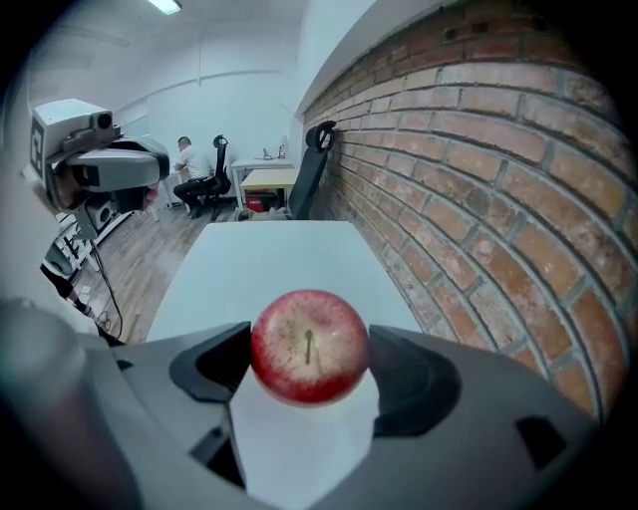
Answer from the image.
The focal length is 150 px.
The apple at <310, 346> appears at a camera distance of 7 centimetres.
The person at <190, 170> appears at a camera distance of 152 centimetres.
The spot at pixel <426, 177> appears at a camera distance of 27 centimetres.
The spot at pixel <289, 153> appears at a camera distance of 207 centimetres.
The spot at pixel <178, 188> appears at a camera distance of 150 centimetres.
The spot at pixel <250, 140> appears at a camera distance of 186 centimetres.
